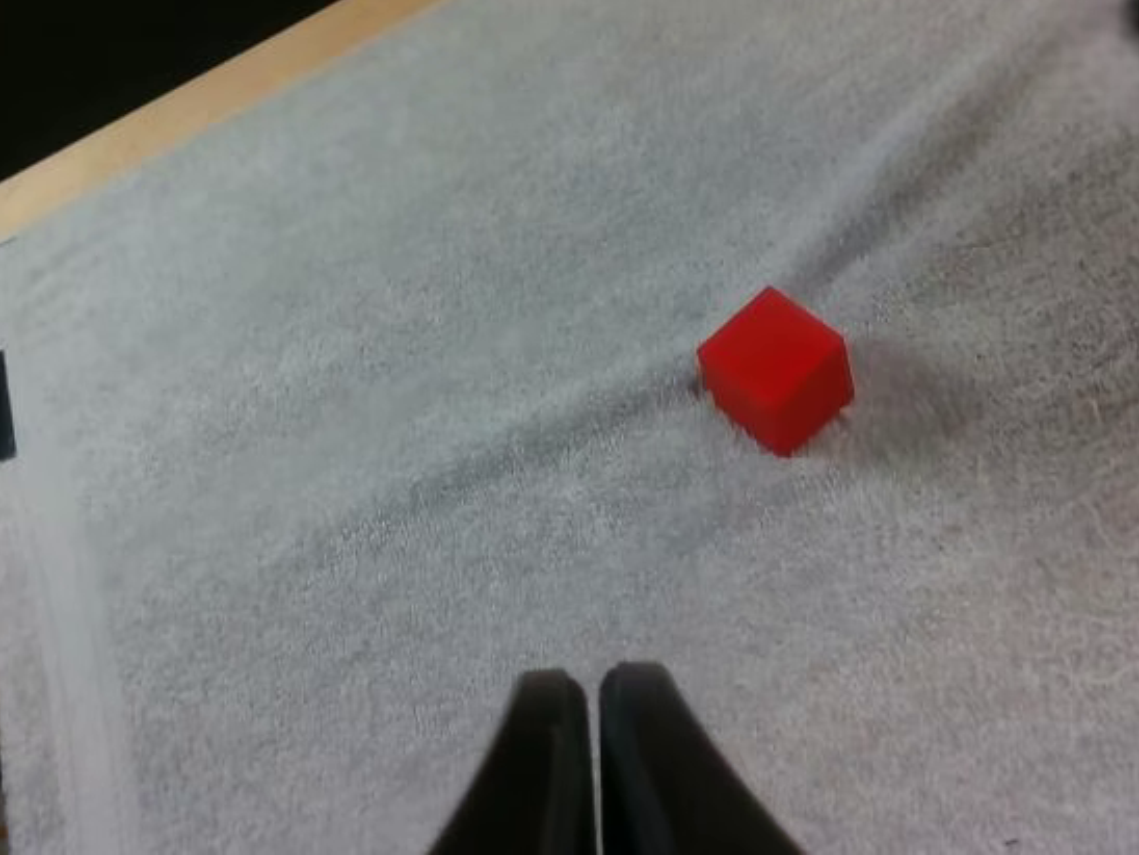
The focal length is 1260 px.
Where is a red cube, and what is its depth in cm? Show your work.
Position in the image: (778, 365)
Endpoints: (733, 319), (826, 423)
Apparent size = sqrt((826 - 733)**2 + (423 - 319)**2) = 140 px
True size ~ 5.2 cm
Depth = focal length * true size / apparent size = 1260 * 5.2 / 140 = 46.8 cm
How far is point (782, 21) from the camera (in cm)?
59.7
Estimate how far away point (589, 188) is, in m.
0.582
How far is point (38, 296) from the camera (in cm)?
67.1
